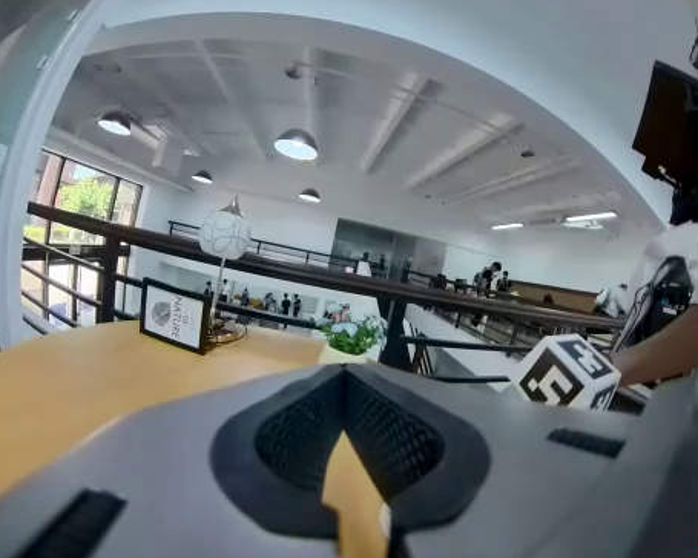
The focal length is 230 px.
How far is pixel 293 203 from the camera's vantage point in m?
5.732

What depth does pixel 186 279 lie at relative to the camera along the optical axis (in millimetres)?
5506

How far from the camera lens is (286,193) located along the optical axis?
5.583 meters

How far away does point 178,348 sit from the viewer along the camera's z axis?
47.3 cm

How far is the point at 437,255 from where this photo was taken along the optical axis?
627.3 cm

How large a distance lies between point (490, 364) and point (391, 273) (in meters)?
3.680

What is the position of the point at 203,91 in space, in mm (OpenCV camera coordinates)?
(-2391, -3033, 2652)

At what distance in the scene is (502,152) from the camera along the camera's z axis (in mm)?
3184

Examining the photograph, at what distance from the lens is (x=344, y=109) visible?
126.64 inches

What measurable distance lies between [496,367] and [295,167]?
19.615 feet

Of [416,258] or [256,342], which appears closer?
[256,342]

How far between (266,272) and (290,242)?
17.790ft

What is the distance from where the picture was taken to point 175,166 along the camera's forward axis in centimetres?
343.7

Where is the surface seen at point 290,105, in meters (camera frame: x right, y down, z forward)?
(-0.959, -2.875, 3.132)

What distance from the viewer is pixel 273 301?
575.8cm

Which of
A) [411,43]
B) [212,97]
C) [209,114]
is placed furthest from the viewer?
[209,114]

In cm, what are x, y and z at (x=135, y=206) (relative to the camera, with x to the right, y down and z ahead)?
(-541.0, -172.4, 436.8)

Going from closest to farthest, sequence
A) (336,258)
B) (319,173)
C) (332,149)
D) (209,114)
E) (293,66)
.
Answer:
(293,66)
(209,114)
(332,149)
(319,173)
(336,258)

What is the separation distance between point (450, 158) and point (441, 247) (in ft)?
9.165

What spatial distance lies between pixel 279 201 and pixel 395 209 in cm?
306.2

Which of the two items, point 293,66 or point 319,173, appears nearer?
point 293,66

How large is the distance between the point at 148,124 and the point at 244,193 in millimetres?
2950

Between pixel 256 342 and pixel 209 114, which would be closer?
pixel 256 342
